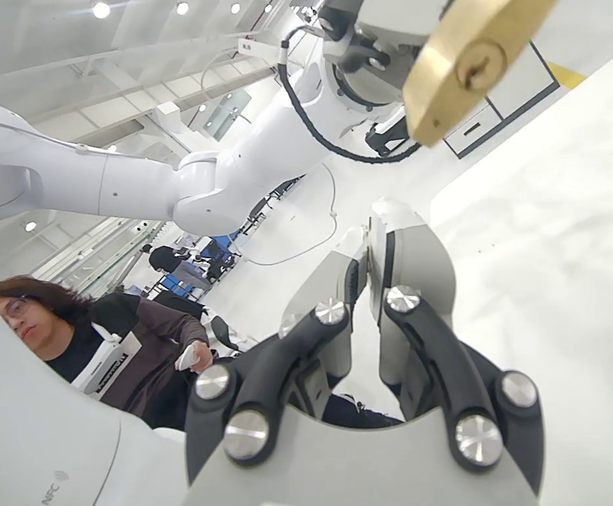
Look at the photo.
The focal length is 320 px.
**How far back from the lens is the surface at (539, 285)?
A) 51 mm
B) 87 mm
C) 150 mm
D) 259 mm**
D)

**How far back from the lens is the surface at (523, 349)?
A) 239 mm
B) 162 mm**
A)

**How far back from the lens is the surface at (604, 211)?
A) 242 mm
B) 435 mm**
A)

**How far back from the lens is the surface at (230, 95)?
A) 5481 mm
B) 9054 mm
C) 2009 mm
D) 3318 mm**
A)

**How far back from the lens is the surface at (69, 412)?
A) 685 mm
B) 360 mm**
B)

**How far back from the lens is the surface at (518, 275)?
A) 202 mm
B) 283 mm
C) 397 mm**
B)

